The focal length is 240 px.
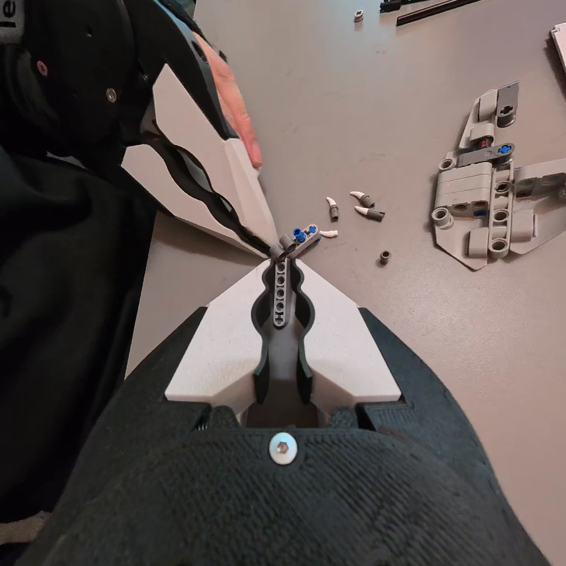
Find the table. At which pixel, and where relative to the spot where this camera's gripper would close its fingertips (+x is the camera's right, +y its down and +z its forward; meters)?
(337, 92), offset (0.043, -0.138, 0.037)

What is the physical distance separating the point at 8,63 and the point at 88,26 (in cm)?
15.5

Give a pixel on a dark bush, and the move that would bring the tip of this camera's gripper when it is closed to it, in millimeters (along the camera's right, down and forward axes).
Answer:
(385, 256), offset (57, 0, -21)

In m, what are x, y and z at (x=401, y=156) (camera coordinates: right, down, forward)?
(0.078, -0.083, 0.156)

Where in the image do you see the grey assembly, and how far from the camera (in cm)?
(490, 199), 12.0 cm

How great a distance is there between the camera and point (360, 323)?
3.43 inches

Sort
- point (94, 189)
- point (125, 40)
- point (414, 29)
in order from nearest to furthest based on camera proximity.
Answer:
point (125, 40)
point (414, 29)
point (94, 189)

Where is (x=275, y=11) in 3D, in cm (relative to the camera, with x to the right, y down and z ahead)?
(-0.8, -28.5, 24.9)

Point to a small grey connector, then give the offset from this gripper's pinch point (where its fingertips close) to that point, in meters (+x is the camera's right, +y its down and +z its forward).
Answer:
(283, 245), offset (0.000, -0.008, -0.012)

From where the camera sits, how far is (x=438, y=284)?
12.8 centimetres

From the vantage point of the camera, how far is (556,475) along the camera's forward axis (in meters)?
0.094

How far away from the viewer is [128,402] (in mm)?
62

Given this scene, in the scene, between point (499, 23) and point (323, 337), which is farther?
point (499, 23)

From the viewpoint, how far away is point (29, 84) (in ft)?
0.594

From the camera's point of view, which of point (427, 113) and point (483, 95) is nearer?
point (483, 95)

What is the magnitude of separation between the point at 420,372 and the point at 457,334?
6.7cm

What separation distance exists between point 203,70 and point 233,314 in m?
0.112

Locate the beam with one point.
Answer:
(280, 294)

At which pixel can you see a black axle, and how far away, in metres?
(434,10), 0.178 metres

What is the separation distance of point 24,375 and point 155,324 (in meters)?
0.090

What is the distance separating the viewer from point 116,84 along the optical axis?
11.7cm

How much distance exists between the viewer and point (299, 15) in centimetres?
23.4

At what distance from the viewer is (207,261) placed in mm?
183
